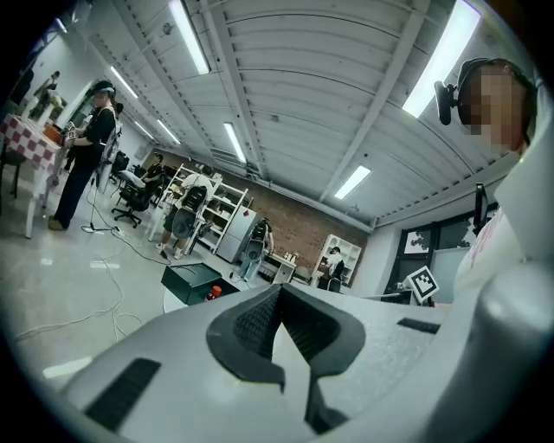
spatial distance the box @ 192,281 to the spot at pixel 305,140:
2.7 m.
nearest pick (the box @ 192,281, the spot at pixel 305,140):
The box @ 192,281.
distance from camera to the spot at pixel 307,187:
3.9 m.
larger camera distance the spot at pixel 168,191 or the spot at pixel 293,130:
The spot at pixel 168,191.
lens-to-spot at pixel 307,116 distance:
1.7 m.
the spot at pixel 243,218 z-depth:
3.5 m.
